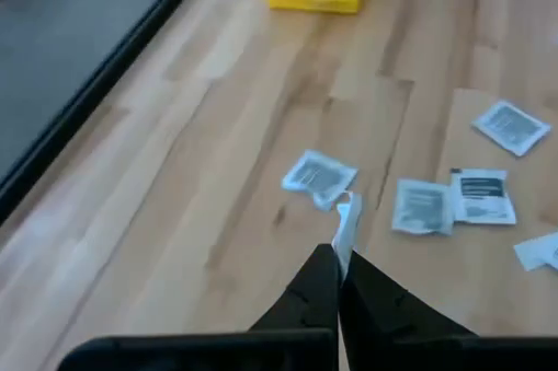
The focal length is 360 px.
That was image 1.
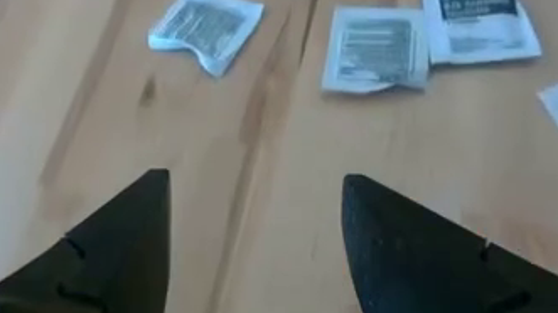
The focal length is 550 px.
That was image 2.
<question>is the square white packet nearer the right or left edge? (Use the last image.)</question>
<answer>Right.</answer>
